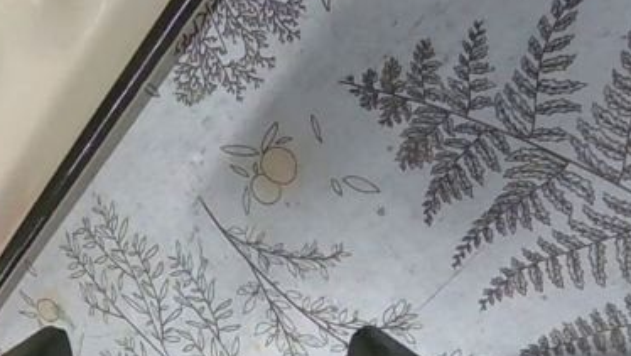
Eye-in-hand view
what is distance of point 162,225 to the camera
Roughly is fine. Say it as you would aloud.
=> twenty-one centimetres
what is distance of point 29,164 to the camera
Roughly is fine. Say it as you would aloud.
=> twenty-one centimetres
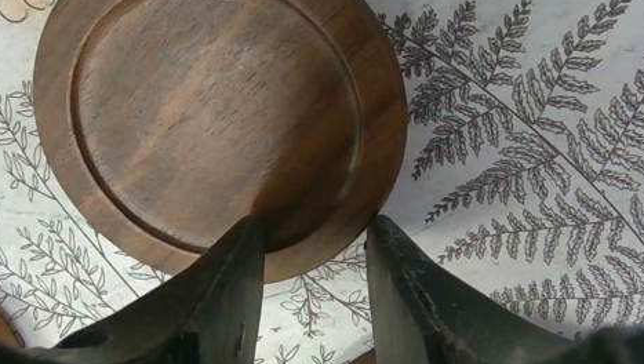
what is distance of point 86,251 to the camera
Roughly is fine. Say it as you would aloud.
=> seventeen centimetres
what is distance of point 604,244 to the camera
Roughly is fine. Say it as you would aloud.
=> fifteen centimetres
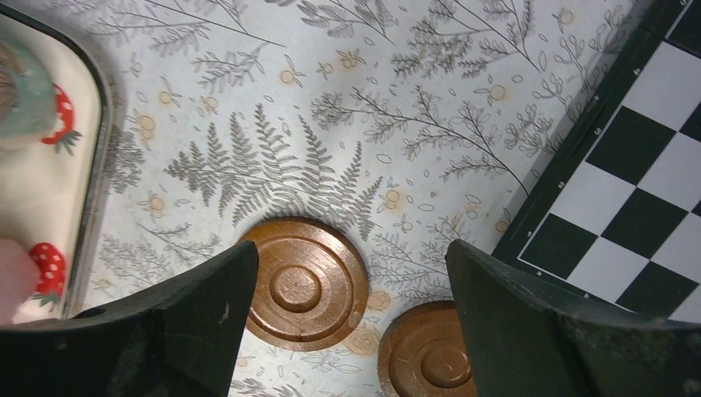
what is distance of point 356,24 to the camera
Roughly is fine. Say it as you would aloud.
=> twenty-two centimetres
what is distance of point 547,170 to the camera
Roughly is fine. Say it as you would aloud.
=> twenty-two centimetres
